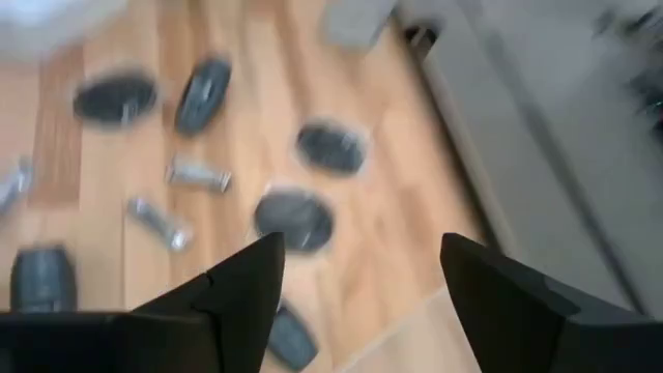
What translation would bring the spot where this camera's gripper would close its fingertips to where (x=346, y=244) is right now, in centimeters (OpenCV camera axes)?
(0.8, 5.2, 31.5)

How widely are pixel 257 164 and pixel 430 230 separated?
9.88 inches

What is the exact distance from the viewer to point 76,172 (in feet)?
1.240

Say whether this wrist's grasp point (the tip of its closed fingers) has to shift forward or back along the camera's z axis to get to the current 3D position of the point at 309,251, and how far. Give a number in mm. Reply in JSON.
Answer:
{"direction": "forward", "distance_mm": 299}

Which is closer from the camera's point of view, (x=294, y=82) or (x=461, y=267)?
(x=461, y=267)

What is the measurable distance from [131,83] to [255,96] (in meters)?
0.161

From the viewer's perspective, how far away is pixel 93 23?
0.458 meters

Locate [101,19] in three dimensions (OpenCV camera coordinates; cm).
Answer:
(-32.3, -23.6, 46.5)

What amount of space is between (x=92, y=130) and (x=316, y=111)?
288 millimetres

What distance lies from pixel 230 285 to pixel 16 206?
0.419m

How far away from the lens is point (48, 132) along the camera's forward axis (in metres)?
0.390

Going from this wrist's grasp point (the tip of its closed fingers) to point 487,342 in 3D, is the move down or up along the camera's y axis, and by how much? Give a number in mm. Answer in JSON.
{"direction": "down", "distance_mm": 19}

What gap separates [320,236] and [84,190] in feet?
0.896

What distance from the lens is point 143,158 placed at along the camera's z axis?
40.5 centimetres

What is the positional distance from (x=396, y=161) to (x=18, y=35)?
50.3 cm

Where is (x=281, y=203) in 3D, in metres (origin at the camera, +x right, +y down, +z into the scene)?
(-0.063, 0.020, 0.420)

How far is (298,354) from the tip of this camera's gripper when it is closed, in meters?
0.282

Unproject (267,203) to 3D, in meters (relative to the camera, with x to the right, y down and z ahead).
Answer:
(-0.079, 0.019, 0.416)

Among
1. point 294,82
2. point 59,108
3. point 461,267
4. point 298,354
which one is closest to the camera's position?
point 461,267

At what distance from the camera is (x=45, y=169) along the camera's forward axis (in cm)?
37.1

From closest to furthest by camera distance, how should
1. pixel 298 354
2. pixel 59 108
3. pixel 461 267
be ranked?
pixel 461 267 < pixel 298 354 < pixel 59 108

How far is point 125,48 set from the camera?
18.24 inches

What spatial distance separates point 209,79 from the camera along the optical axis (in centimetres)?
43.1

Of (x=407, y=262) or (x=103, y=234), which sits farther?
(x=407, y=262)

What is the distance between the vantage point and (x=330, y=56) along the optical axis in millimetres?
558

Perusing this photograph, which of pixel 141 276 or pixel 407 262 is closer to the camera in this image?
pixel 141 276

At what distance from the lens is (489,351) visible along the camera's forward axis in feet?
0.261
